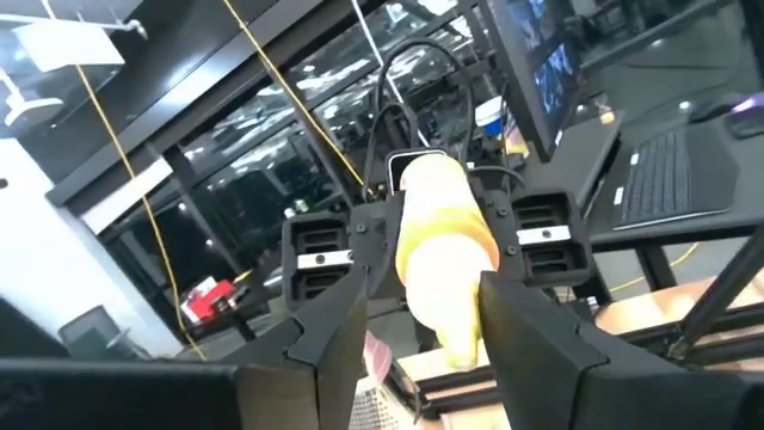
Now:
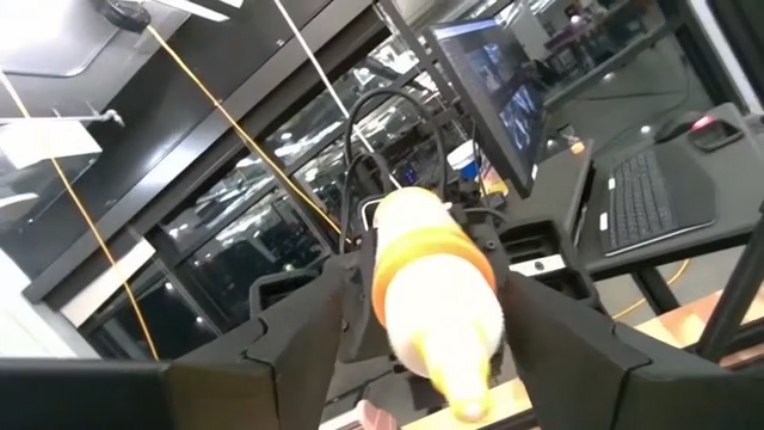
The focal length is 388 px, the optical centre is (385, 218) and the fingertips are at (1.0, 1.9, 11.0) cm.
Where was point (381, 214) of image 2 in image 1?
[408, 177]
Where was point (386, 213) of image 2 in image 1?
[413, 178]
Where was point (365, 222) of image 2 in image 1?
[391, 177]
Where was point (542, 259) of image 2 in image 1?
[550, 228]
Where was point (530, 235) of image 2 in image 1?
[542, 204]
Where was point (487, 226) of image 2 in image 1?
[502, 192]
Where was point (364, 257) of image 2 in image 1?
[390, 214]
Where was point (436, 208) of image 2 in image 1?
[459, 181]
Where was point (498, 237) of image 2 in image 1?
[511, 204]
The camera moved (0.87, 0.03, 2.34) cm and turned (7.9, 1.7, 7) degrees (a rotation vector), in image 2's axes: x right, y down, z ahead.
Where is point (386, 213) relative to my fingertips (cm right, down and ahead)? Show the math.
In image 1: (413, 178)
Lens distortion: too large to triangulate
Estimated depth ~ 15.0 cm
Right of the camera = (x - centre x) * depth / focal length = (386 - 385) * 15.0 / 388 = 0.0 cm
Down from the camera = (y - centre y) * depth / focal length = (213 - 218) * 15.0 / 388 = -0.2 cm
From the fingertips = (right, down, depth) - fingertips = (0.0, -0.2, 15.0) - (1.0, 1.9, 11.0) = (-1.0, -2.1, 4.0) cm
Between the fingers? no
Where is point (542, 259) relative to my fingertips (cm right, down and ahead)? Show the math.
In image 1: (550, 228)
Lens distortion: small
Without the rotation = (550, 228) rotated by (-7.9, -1.7, -7) degrees = (541, 262)
Disparity in y = 262 - 259 = 3 px, too small to triangulate
Estimated depth ~ 21.9 cm
Right of the camera = (x - centre x) * depth / focal length = (542 - 385) * 21.9 / 388 = 8.9 cm
Down from the camera = (y - centre y) * depth / focal length = (259 - 218) * 21.9 / 388 = 2.3 cm
From the fingertips = (right, down, depth) - fingertips = (8.9, 2.3, 21.9) - (1.0, 1.9, 11.0) = (7.9, 0.4, 10.9) cm
Between the fingers? no
